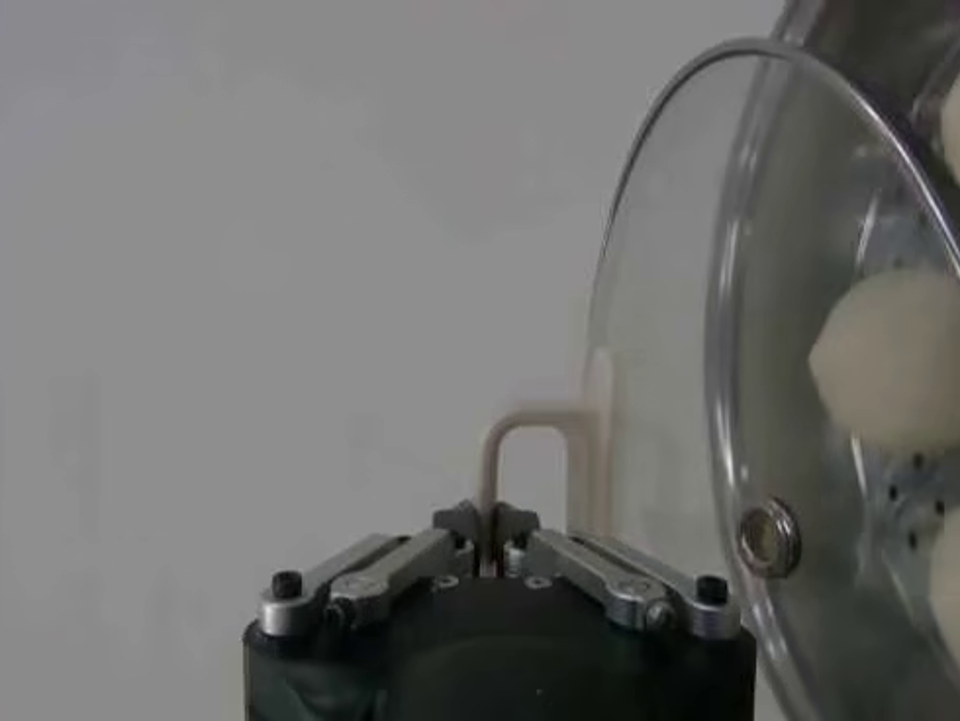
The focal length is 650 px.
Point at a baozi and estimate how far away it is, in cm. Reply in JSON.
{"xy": [904, 359], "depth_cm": 24.2}
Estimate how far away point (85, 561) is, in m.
0.571
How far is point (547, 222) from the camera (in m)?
0.556
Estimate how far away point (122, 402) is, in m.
0.565
